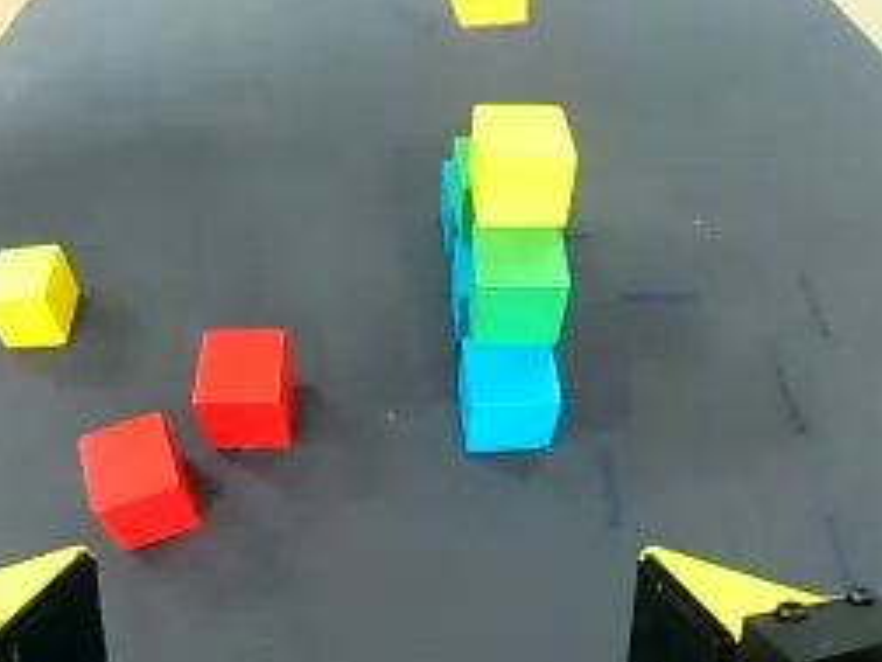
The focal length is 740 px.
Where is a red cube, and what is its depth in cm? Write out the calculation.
Location: (243, 387)
Endpoints: (243, 331), (243, 446)
Span in pixels = 446 - 331 = 115 px
Actual span ~ 4.0 cm
Distance = focal length * actual span / span in pixels = 740 * 4.0 / 115 = 25.7 cm
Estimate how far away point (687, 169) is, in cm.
35.7
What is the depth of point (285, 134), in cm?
38.5
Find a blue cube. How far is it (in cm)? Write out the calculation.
Location: (505, 380)
Endpoints: (460, 397), (561, 397)
Span in pixels = 561 - 460 = 101 px
Actual span ~ 3.3 cm
Distance = focal length * actual span / span in pixels = 740 * 3.3 / 101 = 24.2 cm
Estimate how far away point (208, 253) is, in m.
0.326
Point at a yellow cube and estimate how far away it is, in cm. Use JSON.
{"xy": [33, 292], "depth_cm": 27.1}
